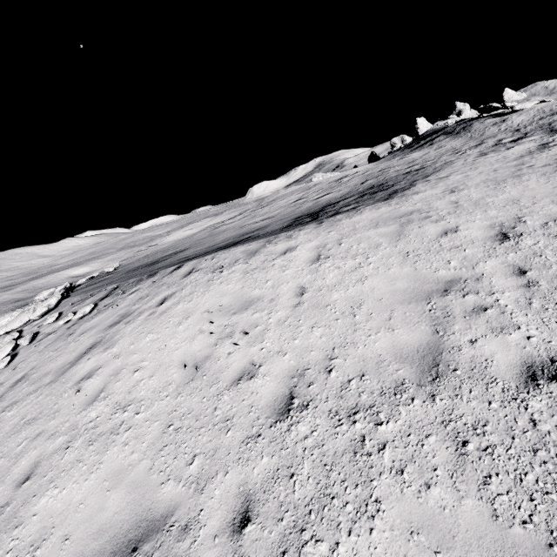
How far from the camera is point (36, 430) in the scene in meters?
5.55

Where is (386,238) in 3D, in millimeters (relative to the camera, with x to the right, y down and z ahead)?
(2866, -1071, 7367)

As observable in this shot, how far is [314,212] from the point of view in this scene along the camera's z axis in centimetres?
1357

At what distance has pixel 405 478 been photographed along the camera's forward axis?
9.70 ft

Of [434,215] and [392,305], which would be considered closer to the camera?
[392,305]

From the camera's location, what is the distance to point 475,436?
3.07m

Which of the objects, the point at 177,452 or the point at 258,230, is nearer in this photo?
the point at 177,452

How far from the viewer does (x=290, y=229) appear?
10.5m

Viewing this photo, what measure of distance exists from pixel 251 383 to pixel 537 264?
18.3ft

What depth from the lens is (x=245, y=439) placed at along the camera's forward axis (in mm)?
3906

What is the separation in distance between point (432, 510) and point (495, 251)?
16.6 ft

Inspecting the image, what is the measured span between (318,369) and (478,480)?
7.43 feet

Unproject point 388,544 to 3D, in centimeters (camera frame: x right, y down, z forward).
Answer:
(102, 247, 258)

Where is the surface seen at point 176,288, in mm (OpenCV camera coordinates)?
(-3058, 299, 8328)

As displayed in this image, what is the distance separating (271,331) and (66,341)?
275 inches

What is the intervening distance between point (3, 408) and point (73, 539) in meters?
5.21

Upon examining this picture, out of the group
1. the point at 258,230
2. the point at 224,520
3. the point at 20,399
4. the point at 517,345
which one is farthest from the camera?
the point at 258,230

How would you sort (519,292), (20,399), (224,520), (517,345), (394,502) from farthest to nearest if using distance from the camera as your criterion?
1. (20,399)
2. (519,292)
3. (517,345)
4. (224,520)
5. (394,502)

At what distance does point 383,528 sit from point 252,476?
1546 millimetres

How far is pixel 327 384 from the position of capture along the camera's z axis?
423 centimetres

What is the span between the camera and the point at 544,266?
499cm

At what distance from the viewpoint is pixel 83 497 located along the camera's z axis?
157 inches

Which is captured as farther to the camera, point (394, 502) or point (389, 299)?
point (389, 299)
